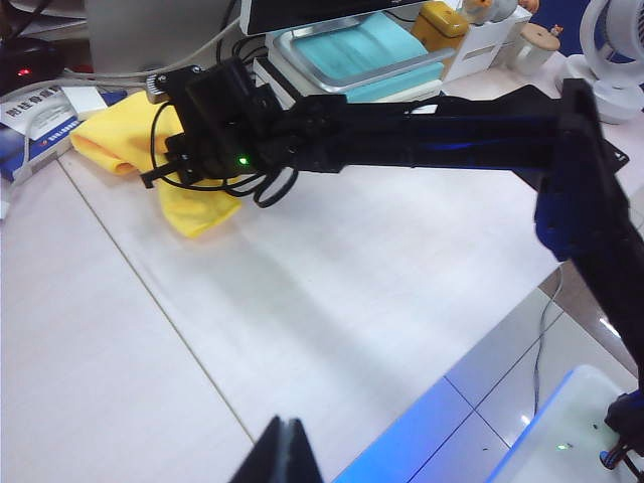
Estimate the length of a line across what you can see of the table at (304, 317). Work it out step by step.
Real span ≈ 57.1 cm
Edges: (7, 317), (503, 317)
Span in the image = 503 - 7 = 496 px
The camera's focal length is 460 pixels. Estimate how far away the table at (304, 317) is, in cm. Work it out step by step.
Distance from the camera = focal length * real span / span in the image = 460 * 57.1 / 496 = 53.0 cm
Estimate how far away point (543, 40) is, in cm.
103.2
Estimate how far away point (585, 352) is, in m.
1.638
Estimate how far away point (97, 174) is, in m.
0.578
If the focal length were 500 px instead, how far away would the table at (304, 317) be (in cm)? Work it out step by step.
Distance from the camera = focal length * real span / span in the image = 500 * 57.1 / 496 = 57.6 cm
